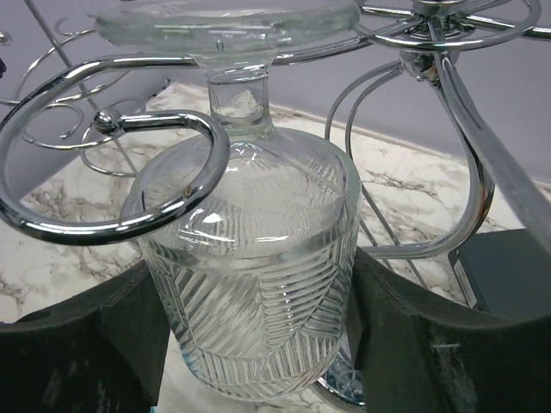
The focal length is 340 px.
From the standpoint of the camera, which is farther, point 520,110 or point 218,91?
point 520,110

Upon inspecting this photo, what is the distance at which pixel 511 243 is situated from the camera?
35.1 centimetres

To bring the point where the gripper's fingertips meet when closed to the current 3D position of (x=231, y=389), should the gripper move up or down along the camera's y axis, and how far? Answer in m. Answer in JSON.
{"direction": "down", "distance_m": 0.043}

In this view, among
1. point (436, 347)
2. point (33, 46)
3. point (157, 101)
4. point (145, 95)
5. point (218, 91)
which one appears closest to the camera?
point (436, 347)

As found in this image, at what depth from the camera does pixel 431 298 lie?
0.280ft

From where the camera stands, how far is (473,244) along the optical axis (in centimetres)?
35.7

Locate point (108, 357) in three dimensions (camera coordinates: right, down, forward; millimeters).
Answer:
(-42, 37, 83)

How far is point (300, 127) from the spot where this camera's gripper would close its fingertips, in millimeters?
468

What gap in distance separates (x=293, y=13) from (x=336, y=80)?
0.500m

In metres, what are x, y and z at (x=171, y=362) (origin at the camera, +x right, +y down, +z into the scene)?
(-0.115, 0.167, 0.363)

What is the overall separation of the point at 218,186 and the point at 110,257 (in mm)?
434

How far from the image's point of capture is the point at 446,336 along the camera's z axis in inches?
2.39

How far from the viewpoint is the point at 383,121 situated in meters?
0.538

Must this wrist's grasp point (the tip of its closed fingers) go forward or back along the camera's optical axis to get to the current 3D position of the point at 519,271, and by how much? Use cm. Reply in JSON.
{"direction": "forward", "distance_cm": 18.3}

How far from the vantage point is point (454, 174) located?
47.7cm

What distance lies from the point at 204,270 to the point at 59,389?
0.038 meters

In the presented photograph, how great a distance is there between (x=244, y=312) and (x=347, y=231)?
0.122ft

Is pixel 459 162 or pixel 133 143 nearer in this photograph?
pixel 459 162

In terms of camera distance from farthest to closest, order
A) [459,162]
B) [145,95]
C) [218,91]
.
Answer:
[145,95], [459,162], [218,91]

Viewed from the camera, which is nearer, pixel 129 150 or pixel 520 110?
pixel 520 110

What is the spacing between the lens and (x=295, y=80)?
581 millimetres

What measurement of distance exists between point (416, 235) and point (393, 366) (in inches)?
14.25

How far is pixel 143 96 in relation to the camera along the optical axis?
0.748 metres

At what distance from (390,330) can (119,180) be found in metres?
0.557

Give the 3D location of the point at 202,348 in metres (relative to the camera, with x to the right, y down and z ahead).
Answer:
(-0.024, 0.044, 0.107)

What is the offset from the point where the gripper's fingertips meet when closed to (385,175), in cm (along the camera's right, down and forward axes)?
(16.2, -6.8, 34.2)

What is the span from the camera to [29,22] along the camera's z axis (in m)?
0.530
